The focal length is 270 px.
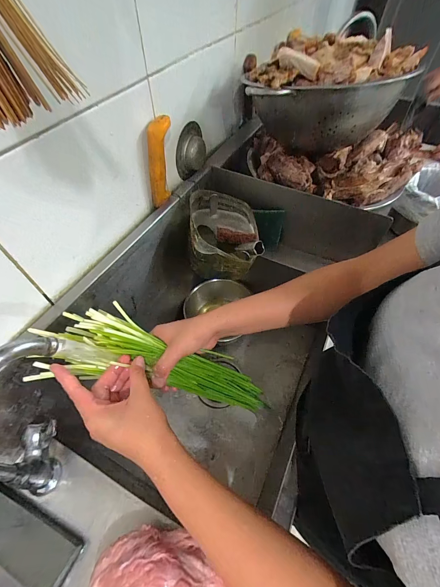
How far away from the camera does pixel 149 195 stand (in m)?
0.48

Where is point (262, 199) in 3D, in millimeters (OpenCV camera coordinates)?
(89, -196, 563)

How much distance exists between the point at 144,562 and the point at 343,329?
1.072 ft

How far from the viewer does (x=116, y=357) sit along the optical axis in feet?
1.12

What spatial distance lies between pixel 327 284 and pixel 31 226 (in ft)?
1.24

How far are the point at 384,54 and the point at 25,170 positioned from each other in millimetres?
585

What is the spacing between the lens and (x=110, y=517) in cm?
35.9

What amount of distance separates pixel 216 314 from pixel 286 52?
1.547ft

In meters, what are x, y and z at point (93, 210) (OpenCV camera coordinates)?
(-0.184, -0.121, 0.397)

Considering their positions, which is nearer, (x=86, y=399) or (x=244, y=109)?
(x=86, y=399)

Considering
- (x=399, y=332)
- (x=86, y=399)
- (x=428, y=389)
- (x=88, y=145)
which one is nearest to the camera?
(x=428, y=389)

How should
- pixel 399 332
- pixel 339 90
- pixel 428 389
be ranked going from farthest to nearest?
1. pixel 339 90
2. pixel 399 332
3. pixel 428 389

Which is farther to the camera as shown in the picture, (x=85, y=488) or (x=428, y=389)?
(x=85, y=488)

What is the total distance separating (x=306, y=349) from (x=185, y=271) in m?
0.37

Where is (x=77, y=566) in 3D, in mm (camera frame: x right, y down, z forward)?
(-176, 336, 335)

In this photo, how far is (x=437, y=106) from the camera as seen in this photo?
43.60 inches

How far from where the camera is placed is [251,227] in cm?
55.3

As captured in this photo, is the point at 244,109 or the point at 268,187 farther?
the point at 244,109

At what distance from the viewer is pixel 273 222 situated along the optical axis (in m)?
0.59

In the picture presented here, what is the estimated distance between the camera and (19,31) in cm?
14.6

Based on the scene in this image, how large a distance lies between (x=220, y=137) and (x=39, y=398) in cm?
66.5

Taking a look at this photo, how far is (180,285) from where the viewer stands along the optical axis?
69.7cm

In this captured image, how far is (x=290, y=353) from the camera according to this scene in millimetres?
687
